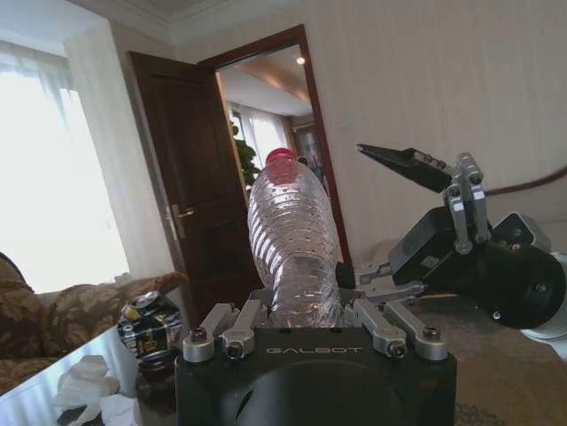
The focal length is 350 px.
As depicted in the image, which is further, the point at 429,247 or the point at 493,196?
the point at 493,196

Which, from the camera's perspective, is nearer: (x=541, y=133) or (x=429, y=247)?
(x=429, y=247)

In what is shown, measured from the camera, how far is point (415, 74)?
2.348 meters

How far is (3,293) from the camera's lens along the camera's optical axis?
1.416 meters

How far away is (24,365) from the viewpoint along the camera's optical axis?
4.179 ft

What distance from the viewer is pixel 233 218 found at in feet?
9.274

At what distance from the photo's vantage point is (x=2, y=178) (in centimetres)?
229.6

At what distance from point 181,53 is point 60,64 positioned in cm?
101.4

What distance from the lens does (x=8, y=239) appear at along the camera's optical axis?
2.264 meters

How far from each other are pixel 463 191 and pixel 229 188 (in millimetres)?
2674

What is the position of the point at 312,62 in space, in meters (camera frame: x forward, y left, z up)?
(2.556, -0.196, 1.130)

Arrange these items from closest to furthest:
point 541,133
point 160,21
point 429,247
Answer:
1. point 429,247
2. point 541,133
3. point 160,21

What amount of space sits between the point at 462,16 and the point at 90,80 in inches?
96.22

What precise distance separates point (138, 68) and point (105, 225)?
1456 millimetres

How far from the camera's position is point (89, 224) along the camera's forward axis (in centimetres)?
286.8

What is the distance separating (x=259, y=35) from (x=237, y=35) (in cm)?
17.4

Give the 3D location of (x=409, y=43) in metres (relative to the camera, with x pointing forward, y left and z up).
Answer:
(2.318, -0.828, 1.158)

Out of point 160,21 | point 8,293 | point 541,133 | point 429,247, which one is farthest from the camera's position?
point 160,21

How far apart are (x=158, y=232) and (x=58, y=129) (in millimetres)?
1287

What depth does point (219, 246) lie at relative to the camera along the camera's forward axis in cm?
263.9

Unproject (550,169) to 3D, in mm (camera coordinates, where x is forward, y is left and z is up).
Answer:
(2198, -1680, 296)

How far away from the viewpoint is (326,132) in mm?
2624

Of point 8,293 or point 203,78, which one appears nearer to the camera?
point 8,293
